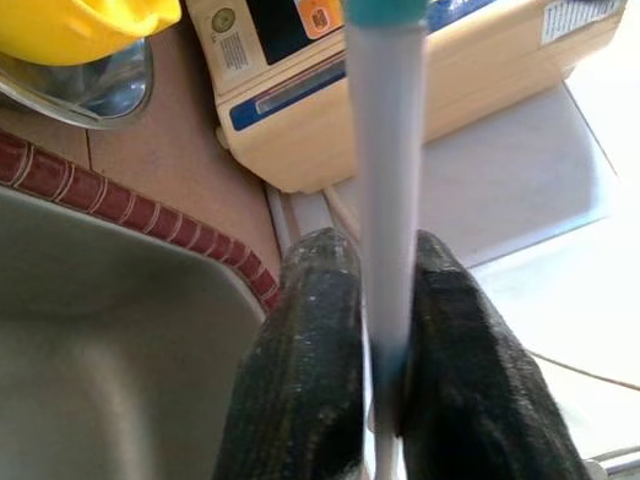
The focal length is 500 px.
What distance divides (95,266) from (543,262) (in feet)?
1.109

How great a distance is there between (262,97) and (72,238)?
0.499 feet

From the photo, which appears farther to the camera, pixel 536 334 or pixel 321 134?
pixel 536 334

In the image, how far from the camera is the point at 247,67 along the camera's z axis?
33.0 centimetres

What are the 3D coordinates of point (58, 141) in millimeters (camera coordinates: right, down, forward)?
(-112, -42, 207)

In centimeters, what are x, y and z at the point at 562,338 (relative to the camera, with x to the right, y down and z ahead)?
(19.0, 7.7, 38.7)

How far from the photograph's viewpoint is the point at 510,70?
1.100ft

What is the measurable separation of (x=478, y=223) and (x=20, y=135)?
1.155ft

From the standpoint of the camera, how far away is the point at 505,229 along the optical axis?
1.383 ft

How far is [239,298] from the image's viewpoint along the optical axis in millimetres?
354

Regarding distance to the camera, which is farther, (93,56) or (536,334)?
(536,334)

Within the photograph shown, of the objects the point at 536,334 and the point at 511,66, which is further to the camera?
the point at 536,334

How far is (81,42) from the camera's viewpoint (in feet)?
0.554

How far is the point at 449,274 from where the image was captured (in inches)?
2.88

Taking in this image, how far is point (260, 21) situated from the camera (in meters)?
0.333

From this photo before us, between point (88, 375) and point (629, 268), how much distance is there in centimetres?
42.0

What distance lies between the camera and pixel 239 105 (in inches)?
12.95

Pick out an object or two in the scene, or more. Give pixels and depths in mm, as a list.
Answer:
- slim white-and-teal stick [385, 179]: 56 mm
